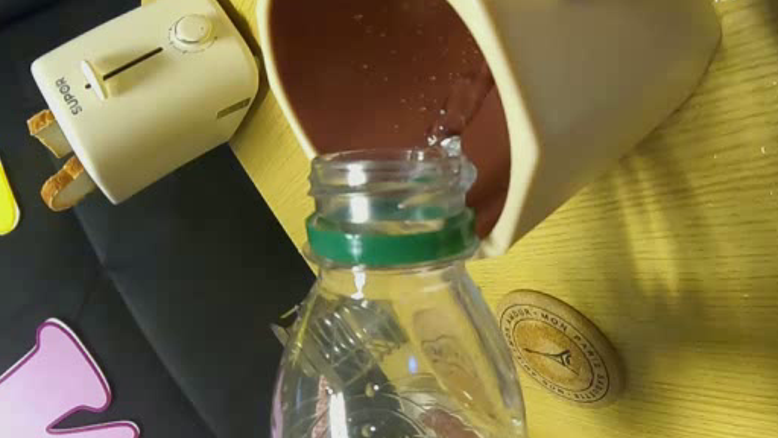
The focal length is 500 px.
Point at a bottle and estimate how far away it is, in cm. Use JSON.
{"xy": [395, 402], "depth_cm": 8.7}
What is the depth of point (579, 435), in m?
0.34
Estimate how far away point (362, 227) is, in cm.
8.3
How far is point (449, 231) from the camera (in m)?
0.09
